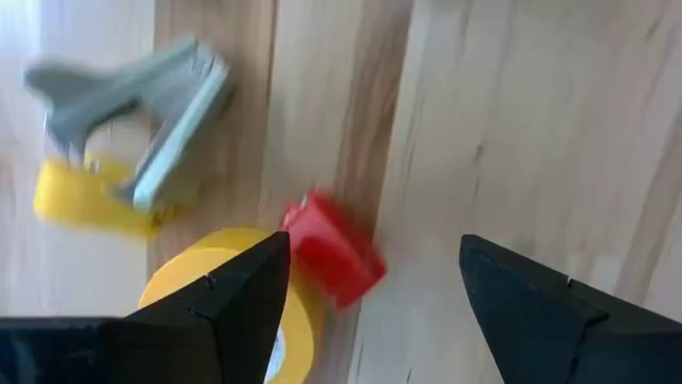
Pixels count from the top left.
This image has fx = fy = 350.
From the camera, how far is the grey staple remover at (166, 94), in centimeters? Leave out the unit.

10.9

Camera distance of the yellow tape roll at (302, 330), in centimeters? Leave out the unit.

10.9

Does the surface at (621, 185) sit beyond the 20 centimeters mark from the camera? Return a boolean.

False

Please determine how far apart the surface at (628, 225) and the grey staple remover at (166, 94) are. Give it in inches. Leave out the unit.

6.2

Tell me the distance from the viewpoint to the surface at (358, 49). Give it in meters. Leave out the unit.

0.114

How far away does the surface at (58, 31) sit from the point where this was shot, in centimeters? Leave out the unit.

12.4

